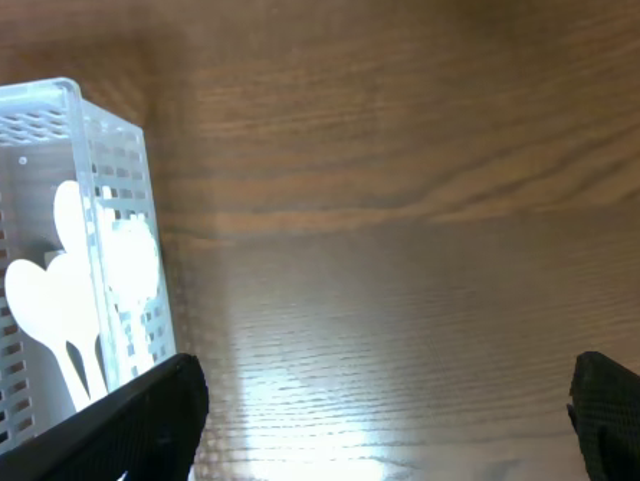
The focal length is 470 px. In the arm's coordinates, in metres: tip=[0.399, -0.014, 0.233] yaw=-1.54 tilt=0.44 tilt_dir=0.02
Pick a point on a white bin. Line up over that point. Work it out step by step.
White bin: at (17, 137)
Where the gripper would land: (379, 272)
Offset right in the picture ≈ -0.247 m
Offset up in the picture ≈ 0.093 m
Picture right, in the arm's axes = (cos(yaw), sin(yaw)) = (cos(-1.54), sin(-1.54)) = (0.031, -1.000)
Picture up, in the arm's axes = (-sin(yaw), cos(yaw)) = (1.000, 0.031)
Move = offset right * picture right + offset up * picture up = -0.247 * (0.031, -1.000) + 0.093 * (1.000, 0.031) = (0.085, 0.250) m
New position = tip + move = (0.399, -0.014) + (0.085, 0.250) = (0.484, 0.236) m
Length of the move = sqrt(0.085^2 + 0.250^2) = 0.264 m
Lined up before moving (within 0.02 m)? 0.264 >= 0.02, so no
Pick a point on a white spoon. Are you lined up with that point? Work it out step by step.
White spoon: at (33, 301)
Where the gripper would land: (379, 272)
Offset right in the picture ≈ -0.241 m
Offset up in the picture ≈ -0.020 m
Picture right, in the arm's axes = (cos(yaw), sin(yaw)) = (cos(-1.54), sin(-1.54)) = (0.031, -1.000)
Picture up, in the arm's axes = (-sin(yaw), cos(yaw)) = (1.000, 0.031)
Move = offset right * picture right + offset up * picture up = -0.241 * (0.031, -1.000) + (-0.020) * (1.000, 0.031) = (-0.027, 0.240) m
New position = tip + move = (0.399, -0.014) + (-0.027, 0.240) = (0.372, 0.226) m
Length of the move = sqrt((-0.027)^2 + 0.240^2) = 0.242 m
Lined up (within 0.02 m)? 0.242 >= 0.02, so no
